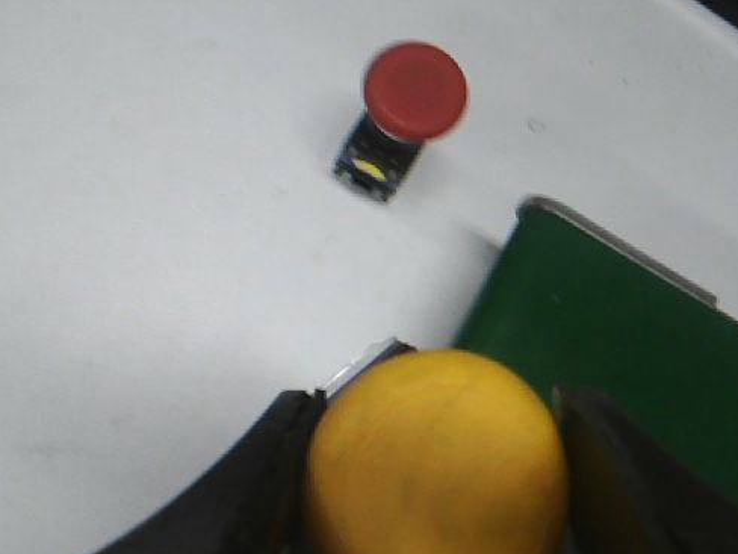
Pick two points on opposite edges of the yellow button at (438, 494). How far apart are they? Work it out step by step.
Physical size: about 3.6 cm
Edge pixels: (306, 494), (566, 494)
Size in pixels = 566 - 306 = 260 px
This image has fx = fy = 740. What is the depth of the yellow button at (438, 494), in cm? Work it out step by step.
Depth = focal length * physical size / size in pixels = 740 * 3.6 / 260 = 10.2 cm
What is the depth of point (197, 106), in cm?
31.5
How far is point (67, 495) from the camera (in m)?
0.271
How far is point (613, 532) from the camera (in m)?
0.092
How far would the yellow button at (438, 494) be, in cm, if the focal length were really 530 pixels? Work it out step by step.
Depth = focal length * physical size / size in pixels = 530 * 3.6 / 260 = 7.3 cm
